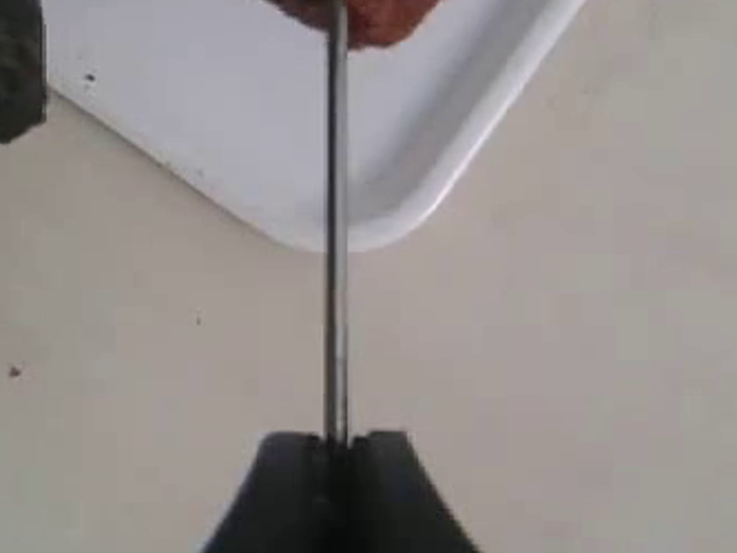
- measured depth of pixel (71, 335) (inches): 11
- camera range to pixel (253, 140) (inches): 11
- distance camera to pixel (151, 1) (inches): 11
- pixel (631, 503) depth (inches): 9
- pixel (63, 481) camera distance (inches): 11
